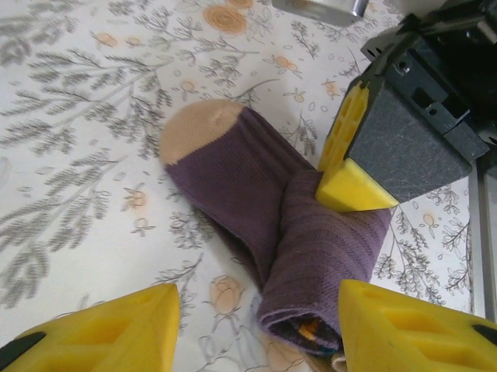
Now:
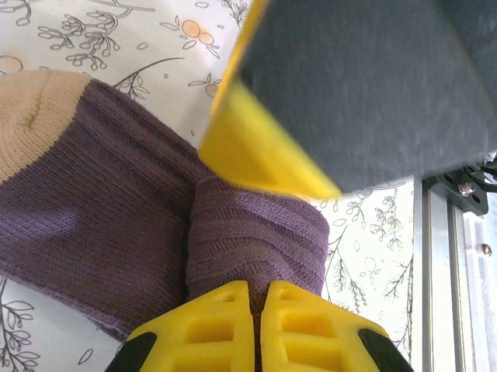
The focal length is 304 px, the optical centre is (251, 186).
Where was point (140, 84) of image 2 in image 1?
[254, 95]
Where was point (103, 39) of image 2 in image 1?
[232, 70]
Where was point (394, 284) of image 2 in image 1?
[452, 237]
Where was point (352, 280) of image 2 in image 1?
[413, 228]
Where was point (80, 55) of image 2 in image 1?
[220, 79]
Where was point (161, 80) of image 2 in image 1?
[266, 92]
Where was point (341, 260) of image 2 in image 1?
[402, 212]
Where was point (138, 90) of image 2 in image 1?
[254, 98]
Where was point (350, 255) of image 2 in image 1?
[410, 210]
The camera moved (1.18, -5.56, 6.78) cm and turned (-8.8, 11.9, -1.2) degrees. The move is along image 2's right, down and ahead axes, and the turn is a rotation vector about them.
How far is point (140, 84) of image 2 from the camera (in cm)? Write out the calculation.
Match in image 1: (254, 95)
Lens distortion: small
Corrected for the turn = (254, 95) rotated by (8.8, -11.9, 1.2) degrees = (191, 38)
Disparity in x = 191 - 140 = 51 px
Pixels from centre = 191 - 251 = -60 px
Depth = (focal length * move right - pixels from centre * move ahead) / disparity = (304 * 1.18 - (-60) * 6.78) / 51 = (358.72 - (-406.8)) / 51 = 765.52 / 51 = 15.0 cm
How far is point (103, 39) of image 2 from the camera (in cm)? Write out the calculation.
Match in image 1: (232, 70)
Lens distortion: small
Corrected for the turn = (232, 70) rotated by (8.8, -11.9, 1.2) degrees = (166, 6)
Disparity in x = 166 - 103 = 63 px
Pixels from centre = 166 - 251 = -85 px
Depth = (focal length * move right - pixels from centre * move ahead) / disparity = (304 * 1.18 - (-85) * 6.78) / 63 = (358.72 - (-576.3)) / 63 = 935.02 / 63 = 14.8 cm
